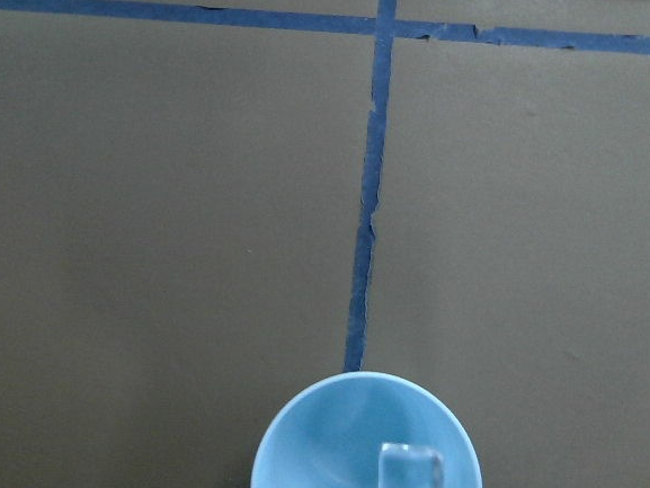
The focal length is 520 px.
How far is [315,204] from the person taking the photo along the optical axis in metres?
0.27

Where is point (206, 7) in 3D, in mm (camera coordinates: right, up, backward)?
(-65, 130, -286)

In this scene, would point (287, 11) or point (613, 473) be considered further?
point (287, 11)

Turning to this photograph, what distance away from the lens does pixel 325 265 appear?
26.7cm

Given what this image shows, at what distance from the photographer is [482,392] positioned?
0.841ft

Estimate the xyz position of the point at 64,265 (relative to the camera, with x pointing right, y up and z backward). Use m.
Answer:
(-0.136, -0.011, -0.274)

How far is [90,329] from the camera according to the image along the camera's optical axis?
26.9cm

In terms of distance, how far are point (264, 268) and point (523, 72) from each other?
0.17 metres

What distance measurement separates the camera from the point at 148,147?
10.98 inches

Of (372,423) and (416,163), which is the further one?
(416,163)

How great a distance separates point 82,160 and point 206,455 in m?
0.17

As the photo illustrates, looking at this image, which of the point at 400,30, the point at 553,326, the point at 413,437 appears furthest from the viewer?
the point at 400,30

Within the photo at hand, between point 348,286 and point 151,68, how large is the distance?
159mm

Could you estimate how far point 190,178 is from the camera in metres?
0.28

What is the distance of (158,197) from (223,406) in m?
0.11

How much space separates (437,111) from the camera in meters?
0.27

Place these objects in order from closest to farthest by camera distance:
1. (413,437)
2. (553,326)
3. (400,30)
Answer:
(413,437)
(553,326)
(400,30)

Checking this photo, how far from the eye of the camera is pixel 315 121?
10.87 inches

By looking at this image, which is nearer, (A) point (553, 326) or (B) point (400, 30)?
(A) point (553, 326)

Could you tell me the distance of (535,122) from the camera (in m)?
0.27

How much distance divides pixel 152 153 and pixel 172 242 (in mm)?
49

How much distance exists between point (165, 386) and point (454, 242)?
6.45 inches

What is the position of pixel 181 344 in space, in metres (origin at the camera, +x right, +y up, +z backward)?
(-0.073, -0.051, -0.266)
